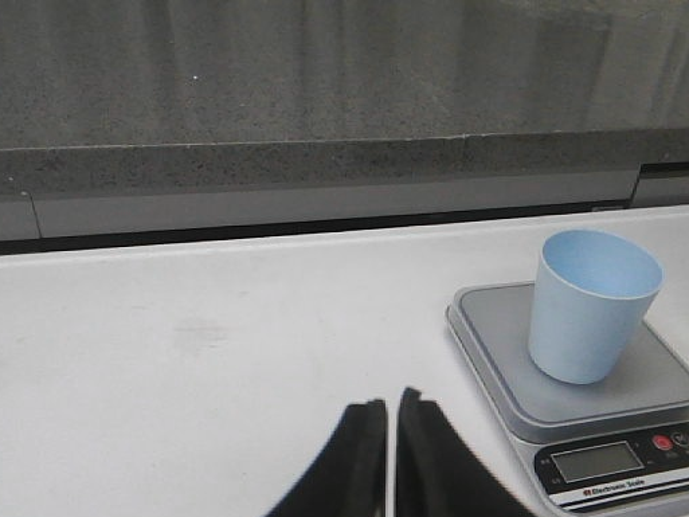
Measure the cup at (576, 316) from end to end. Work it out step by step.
True size ≈ 10.2 cm
Edge pixels: (548, 373), (617, 235)
Size in the image = √((617 − 548)² + (373 − 235)²) = 154 px
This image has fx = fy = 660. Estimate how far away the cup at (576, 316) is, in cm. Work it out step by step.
Distance from the camera = focal length × true size ÷ size in the image = 660 × 10.2 ÷ 154 = 43.7 cm
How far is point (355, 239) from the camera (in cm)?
63.1
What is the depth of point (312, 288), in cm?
56.3
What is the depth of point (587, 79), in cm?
77.8
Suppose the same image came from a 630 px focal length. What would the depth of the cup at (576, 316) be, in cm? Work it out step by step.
Distance from the camera = focal length × true size ÷ size in the image = 630 × 10.2 ÷ 154 = 41.7 cm
